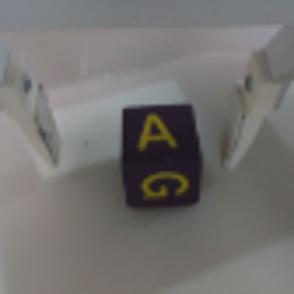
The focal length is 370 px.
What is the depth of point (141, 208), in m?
0.177
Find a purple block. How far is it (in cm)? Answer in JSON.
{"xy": [166, 155], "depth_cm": 15.4}
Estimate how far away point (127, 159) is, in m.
0.153
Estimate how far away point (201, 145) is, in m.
0.203
